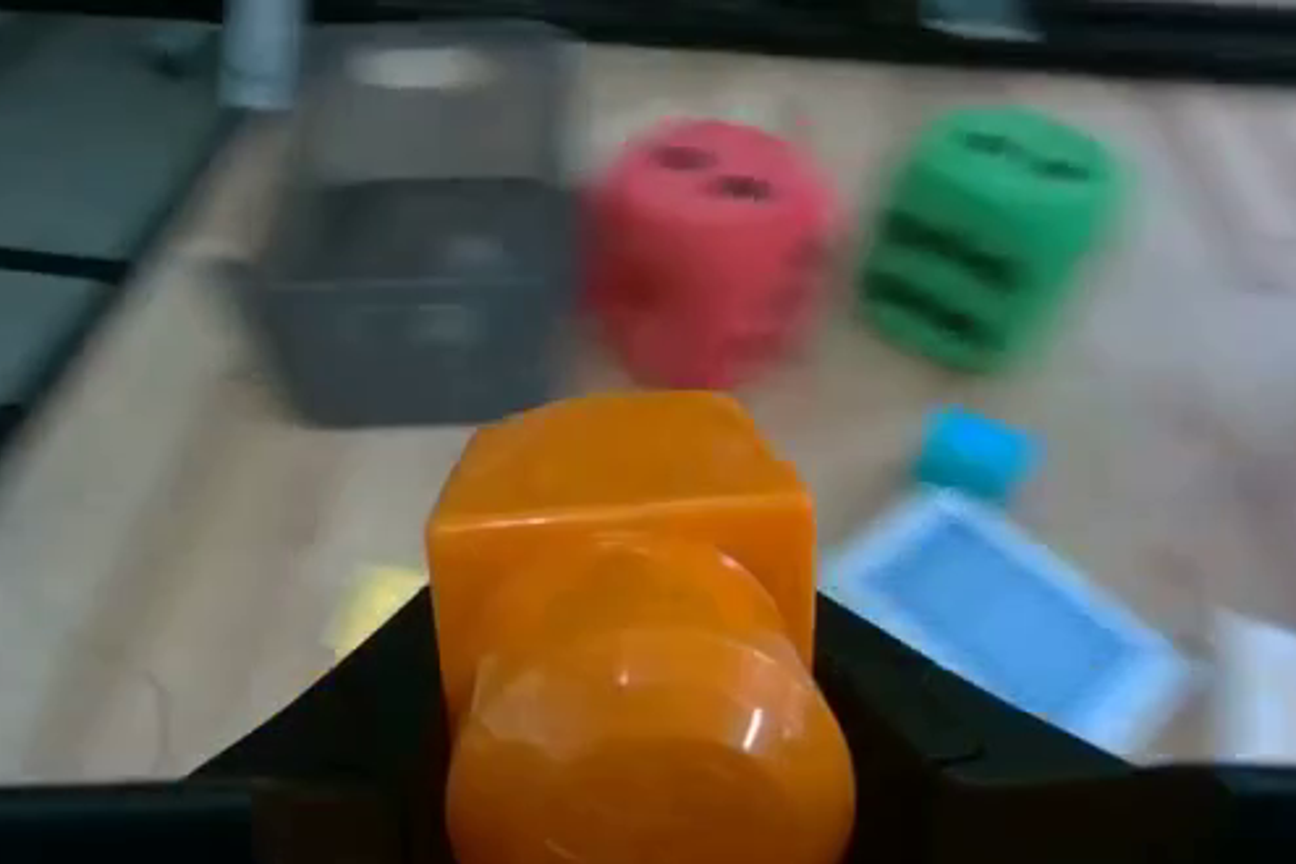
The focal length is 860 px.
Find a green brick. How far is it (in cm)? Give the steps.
Location: (1006, 184)
Endpoints: (925, 352), (1043, 116)
Size in pixels = √((1043 - 925)² + (352 - 116)²) = 264 px
Actual size ≈ 10.2 cm
Depth = focal length · actual size / size in pixels = 860 · 10.2 / 264 = 33.2 cm
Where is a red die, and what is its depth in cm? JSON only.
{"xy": [716, 218], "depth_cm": 30.5}
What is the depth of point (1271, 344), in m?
0.37
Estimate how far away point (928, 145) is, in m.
0.33
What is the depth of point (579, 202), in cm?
34.0
